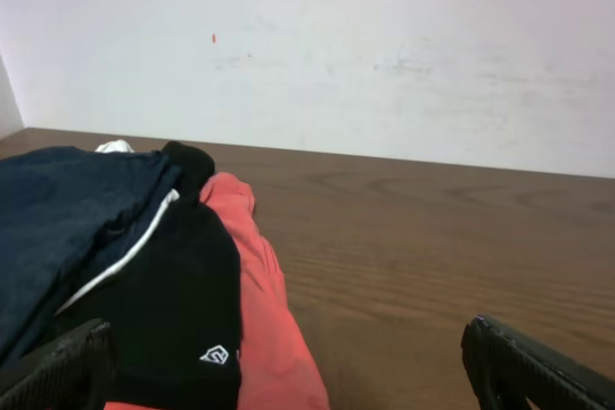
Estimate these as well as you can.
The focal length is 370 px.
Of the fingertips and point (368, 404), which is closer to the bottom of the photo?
point (368, 404)
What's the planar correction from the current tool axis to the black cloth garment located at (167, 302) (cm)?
left by 9.9 cm / down by 12.8 cm
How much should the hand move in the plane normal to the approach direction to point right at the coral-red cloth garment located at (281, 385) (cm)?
left by 0.6 cm / down by 14.5 cm
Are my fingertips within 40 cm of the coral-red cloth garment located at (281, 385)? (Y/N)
Y
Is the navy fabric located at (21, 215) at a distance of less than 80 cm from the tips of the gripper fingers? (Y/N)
Y
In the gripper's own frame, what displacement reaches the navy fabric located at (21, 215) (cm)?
left by 26.1 cm / down by 9.2 cm / forward by 24.2 cm
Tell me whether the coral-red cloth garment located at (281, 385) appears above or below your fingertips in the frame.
below
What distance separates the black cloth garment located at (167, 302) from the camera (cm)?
29.6 cm
